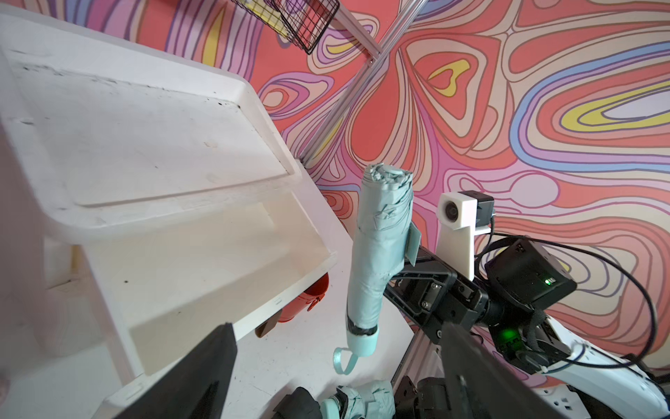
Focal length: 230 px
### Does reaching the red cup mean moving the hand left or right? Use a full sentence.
Relative to the gripper, the red cup is on the left.

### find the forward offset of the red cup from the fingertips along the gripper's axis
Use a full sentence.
For the fingertips to be even with the red cup, the arm must advance 24.8 cm.

